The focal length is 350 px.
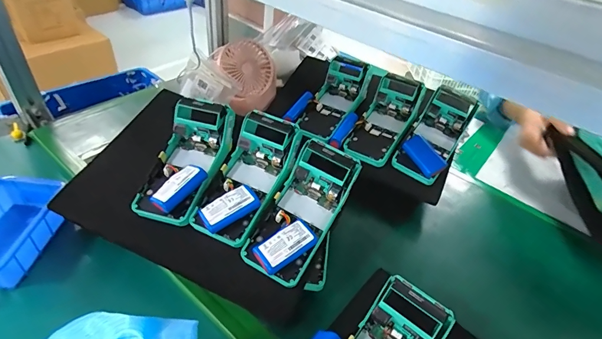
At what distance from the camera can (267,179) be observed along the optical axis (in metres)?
0.484

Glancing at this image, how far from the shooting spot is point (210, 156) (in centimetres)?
49.2

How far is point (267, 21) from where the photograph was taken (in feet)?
2.880

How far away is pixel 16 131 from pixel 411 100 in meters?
0.693

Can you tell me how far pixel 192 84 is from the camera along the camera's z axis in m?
0.637

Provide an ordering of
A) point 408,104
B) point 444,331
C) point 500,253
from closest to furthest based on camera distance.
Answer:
point 444,331
point 500,253
point 408,104

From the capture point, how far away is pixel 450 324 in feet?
1.184

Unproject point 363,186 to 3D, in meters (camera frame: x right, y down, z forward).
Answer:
(0.103, 0.029, 0.587)

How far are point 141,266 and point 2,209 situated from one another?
0.734ft

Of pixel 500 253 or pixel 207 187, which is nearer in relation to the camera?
pixel 207 187

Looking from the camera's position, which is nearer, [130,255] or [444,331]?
[444,331]

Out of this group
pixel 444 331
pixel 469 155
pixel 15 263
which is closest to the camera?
pixel 444 331

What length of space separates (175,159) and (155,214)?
0.097 meters

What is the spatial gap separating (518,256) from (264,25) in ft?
2.411

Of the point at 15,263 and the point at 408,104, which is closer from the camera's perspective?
the point at 15,263

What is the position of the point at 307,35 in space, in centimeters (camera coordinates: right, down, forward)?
(1.8, -35.8, 94.5)

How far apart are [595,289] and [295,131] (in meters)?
0.509

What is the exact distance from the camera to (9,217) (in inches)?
19.93

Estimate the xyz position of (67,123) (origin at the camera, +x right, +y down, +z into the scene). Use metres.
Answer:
(-0.418, -0.082, 0.632)

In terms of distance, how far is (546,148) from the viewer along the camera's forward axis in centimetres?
62.0

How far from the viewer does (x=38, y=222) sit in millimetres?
446

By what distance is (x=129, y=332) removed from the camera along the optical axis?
0.715 ft

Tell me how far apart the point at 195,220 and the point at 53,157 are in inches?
13.95
